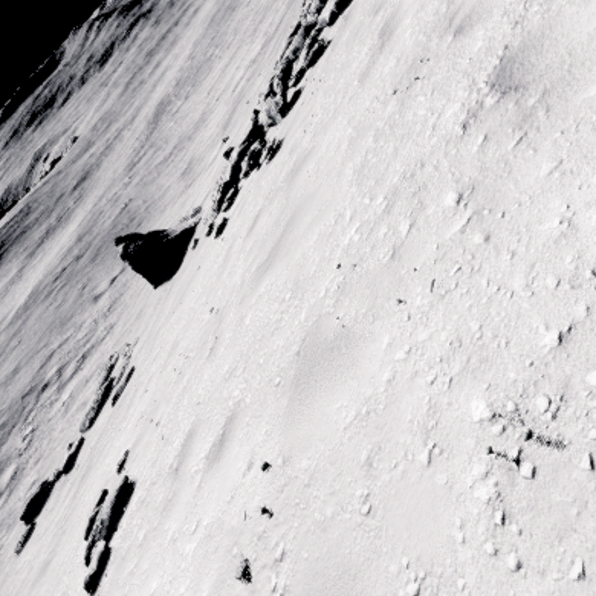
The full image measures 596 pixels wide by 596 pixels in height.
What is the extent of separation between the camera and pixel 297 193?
20.4ft

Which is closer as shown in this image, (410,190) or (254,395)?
(410,190)

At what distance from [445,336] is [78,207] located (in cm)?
5156

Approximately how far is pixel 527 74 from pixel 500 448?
2095 millimetres

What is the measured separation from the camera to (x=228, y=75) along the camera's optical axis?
103 ft

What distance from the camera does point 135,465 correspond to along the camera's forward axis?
23.7ft

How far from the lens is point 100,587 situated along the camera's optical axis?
5.75 m

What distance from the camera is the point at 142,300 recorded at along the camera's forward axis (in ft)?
59.1

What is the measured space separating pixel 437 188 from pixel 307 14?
49.2 feet

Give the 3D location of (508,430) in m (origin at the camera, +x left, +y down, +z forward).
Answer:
(-0.69, 0.42, 1.84)

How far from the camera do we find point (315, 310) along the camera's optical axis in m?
3.79

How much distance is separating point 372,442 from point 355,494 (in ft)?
0.77

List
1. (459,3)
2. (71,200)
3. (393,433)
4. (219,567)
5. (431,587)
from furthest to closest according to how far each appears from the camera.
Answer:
(71,200), (459,3), (219,567), (393,433), (431,587)

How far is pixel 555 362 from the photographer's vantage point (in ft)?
5.91

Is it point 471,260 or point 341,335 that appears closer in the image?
point 471,260

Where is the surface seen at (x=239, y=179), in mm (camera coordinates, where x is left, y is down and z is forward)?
(1559, -3128, 12326)

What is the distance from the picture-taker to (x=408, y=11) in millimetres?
5769

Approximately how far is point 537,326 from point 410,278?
37.6 inches

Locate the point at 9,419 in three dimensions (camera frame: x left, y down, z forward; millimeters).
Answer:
(13029, 5379, 21562)

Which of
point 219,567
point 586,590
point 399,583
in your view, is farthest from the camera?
point 219,567

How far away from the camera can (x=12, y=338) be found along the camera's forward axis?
27.8m

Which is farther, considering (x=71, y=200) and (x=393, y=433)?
(x=71, y=200)

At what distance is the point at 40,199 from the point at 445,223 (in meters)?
72.1
